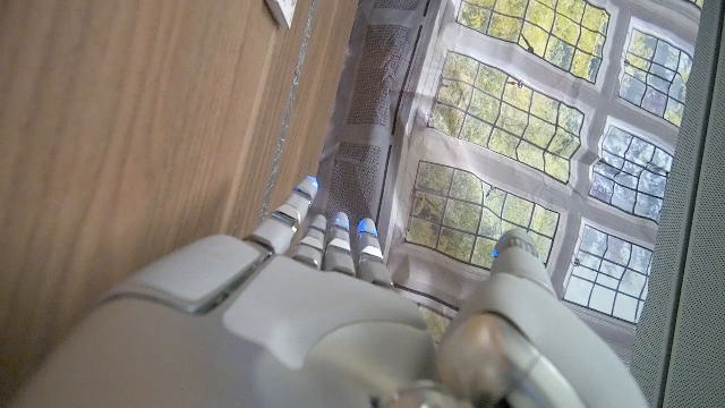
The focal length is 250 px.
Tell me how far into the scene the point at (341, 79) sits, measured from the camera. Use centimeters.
Roughly 57.5 cm.

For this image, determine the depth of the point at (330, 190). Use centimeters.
The depth is 55.8 cm.

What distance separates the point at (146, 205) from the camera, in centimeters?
Approximately 13.4 cm.

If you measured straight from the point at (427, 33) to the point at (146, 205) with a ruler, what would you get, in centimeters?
About 57.5 cm, straight-line.

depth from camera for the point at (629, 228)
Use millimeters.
That's 581 mm.

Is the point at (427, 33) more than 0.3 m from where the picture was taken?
Yes

